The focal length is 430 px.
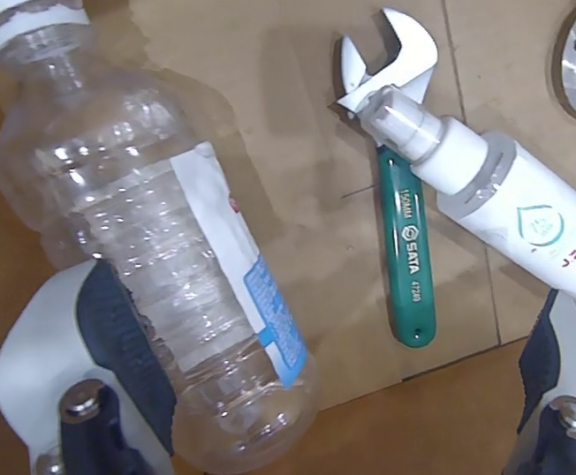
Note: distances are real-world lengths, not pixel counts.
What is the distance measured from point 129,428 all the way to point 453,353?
7.46 inches

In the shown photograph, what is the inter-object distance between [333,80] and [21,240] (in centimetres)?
13.7

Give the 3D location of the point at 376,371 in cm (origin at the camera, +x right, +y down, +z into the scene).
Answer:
(4.9, 7.4, 22.5)

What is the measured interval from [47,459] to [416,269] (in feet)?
0.52

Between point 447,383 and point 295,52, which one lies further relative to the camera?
point 447,383

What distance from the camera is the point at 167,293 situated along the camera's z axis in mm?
140

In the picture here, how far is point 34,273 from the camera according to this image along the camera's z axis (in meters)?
0.17

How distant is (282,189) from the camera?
19.0 cm

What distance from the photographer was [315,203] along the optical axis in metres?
0.19

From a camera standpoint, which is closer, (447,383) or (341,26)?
(341,26)

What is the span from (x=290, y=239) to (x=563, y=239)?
0.12 metres

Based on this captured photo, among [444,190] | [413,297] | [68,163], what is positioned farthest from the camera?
[413,297]

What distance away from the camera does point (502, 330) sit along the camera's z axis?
21.8 centimetres

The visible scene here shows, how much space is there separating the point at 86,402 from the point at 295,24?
0.15m

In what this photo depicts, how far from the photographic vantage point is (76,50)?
14.2 centimetres

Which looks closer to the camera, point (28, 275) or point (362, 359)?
point (28, 275)

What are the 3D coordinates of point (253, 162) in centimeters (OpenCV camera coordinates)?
(-1.4, -3.2, 18.5)

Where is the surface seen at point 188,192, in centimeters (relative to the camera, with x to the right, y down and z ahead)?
(-3.2, -1.4, 14.2)

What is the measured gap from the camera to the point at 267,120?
0.18 m

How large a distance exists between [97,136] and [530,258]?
0.537 ft

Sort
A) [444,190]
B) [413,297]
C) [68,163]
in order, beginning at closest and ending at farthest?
[68,163] < [444,190] < [413,297]

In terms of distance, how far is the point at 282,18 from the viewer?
0.17 m

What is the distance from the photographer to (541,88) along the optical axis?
0.573 feet
